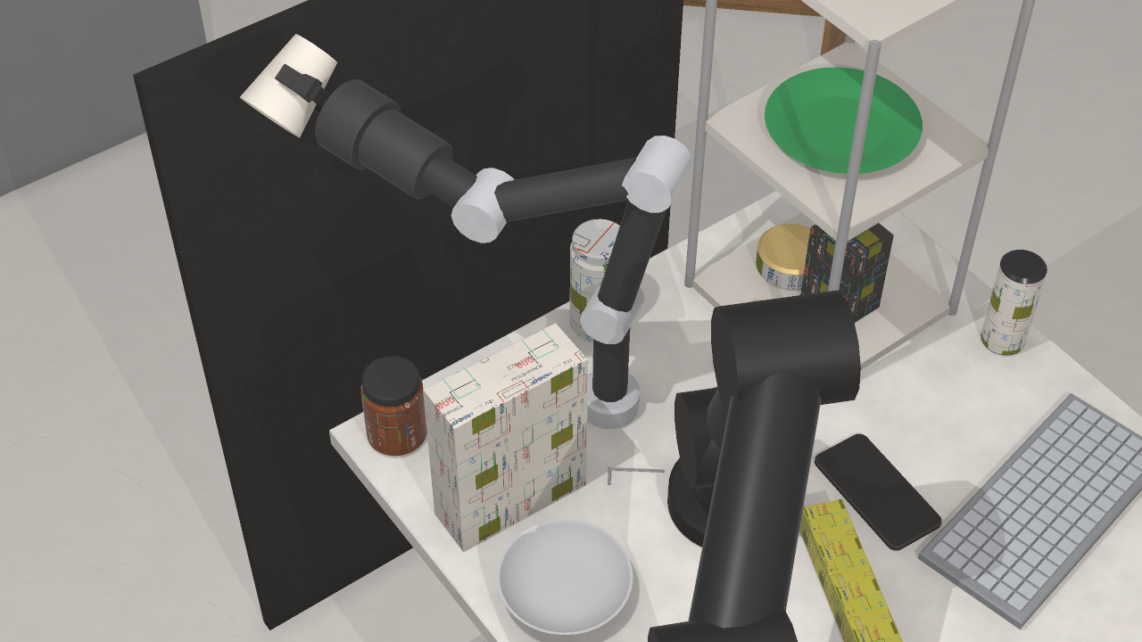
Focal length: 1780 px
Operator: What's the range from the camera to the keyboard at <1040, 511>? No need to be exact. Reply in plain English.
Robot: Depth: 194 cm.
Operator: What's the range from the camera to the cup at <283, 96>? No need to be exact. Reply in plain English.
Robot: Depth: 186 cm.
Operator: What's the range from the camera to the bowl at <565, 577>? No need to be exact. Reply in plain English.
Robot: Depth: 190 cm.
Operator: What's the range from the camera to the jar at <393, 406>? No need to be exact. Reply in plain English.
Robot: Depth: 194 cm.
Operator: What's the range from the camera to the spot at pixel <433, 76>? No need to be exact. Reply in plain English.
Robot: Depth: 228 cm.
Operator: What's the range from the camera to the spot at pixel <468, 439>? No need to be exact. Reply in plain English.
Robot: Depth: 179 cm.
